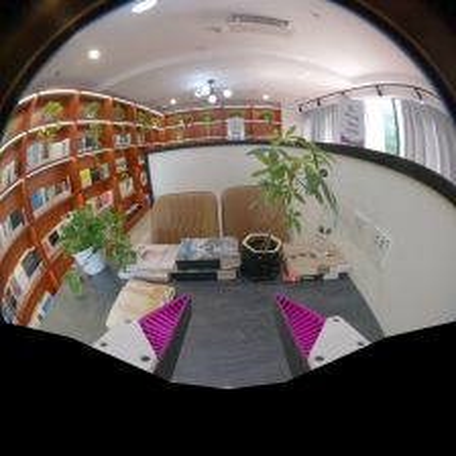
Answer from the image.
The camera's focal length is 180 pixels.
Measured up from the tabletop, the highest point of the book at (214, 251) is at nine centimetres.
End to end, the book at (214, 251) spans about twenty centimetres.
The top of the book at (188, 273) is four centimetres above the tabletop.
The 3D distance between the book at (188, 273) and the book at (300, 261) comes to thirty-eight centimetres.
